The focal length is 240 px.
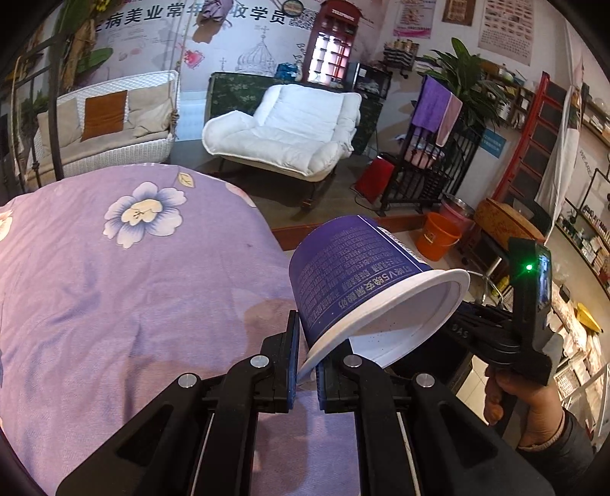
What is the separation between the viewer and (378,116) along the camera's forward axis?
7.796ft

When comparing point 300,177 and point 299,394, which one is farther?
point 300,177

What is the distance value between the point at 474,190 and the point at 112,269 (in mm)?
2375

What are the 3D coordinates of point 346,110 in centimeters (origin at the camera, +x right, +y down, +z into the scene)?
(30.4, -109.7, 149.3)

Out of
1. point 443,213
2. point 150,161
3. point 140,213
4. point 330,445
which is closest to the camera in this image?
point 330,445

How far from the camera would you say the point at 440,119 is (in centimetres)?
110.7

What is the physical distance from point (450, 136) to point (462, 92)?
1.779ft

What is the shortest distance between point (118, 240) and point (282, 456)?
0.981 feet

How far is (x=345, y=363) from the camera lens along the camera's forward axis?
0.246 ft

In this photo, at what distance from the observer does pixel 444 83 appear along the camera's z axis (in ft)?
4.36

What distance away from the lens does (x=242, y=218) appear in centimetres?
30.8

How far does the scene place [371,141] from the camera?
2.59 m

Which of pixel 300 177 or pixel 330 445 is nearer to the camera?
pixel 330 445

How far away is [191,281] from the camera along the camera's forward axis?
214 mm

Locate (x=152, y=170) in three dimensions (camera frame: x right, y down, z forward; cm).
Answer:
(-28.4, -16.0, 34.5)

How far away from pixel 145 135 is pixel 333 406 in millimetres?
1466

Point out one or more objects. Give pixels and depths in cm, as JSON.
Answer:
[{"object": "purple flowered cover", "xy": [114, 285], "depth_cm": 18.7}, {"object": "purple yogurt cup", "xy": [361, 282], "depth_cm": 8.5}, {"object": "white armchair", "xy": [289, 137], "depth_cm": 129.9}]

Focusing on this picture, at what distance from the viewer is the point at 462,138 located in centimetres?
156.2
